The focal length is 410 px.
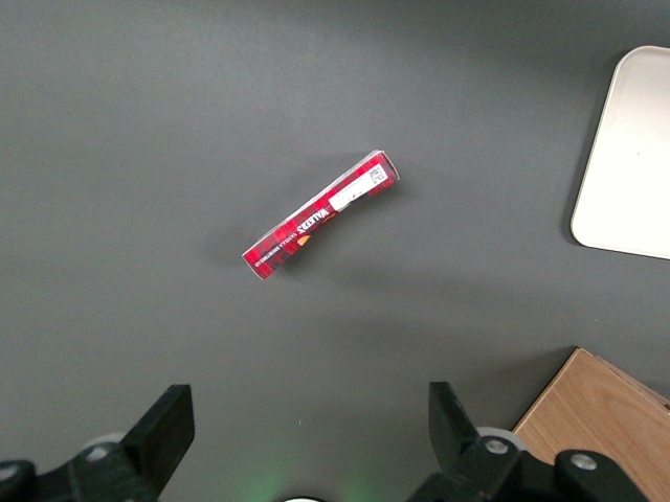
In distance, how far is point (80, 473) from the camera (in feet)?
0.317

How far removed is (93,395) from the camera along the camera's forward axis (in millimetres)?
665

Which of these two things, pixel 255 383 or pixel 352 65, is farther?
pixel 255 383

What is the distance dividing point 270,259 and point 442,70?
1.103 feet

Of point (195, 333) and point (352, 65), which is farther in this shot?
point (195, 333)

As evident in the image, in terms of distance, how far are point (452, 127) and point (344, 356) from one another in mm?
373

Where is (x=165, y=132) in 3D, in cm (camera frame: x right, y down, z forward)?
(-24.0, -17.3, 56.4)

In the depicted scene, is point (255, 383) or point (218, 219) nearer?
point (218, 219)

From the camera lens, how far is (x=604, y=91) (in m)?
0.535

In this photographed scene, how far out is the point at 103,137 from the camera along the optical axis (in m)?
0.567

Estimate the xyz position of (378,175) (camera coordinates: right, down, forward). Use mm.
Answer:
(47, -94, 469)

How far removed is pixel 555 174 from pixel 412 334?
30.6 centimetres

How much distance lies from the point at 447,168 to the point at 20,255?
647 millimetres

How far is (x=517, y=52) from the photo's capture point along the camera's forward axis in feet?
1.731

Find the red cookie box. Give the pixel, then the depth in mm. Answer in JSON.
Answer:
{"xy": [319, 218], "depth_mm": 477}

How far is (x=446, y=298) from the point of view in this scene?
609 millimetres

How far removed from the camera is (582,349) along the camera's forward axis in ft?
1.990

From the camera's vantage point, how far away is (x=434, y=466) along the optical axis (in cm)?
67.8
